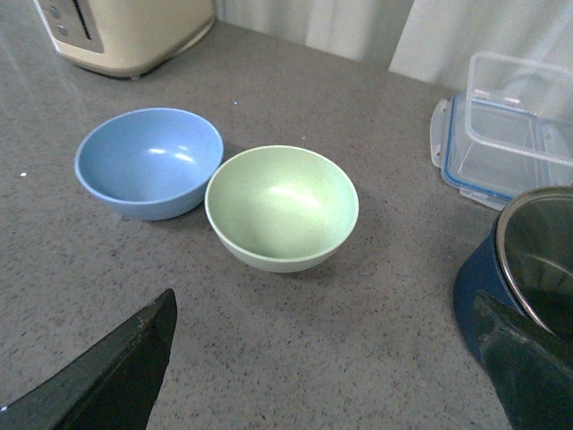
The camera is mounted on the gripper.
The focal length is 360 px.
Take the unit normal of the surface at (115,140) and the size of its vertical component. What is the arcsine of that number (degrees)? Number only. 24
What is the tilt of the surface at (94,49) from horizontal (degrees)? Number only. 89
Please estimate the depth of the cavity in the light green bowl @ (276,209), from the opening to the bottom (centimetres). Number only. 5.6
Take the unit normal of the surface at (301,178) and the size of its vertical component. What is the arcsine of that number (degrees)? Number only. 23
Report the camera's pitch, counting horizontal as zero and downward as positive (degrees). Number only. 50
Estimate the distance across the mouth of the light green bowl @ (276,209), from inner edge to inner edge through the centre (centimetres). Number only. 12.8
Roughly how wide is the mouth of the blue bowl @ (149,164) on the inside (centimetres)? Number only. 12.8
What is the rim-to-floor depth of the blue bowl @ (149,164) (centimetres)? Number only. 5.1
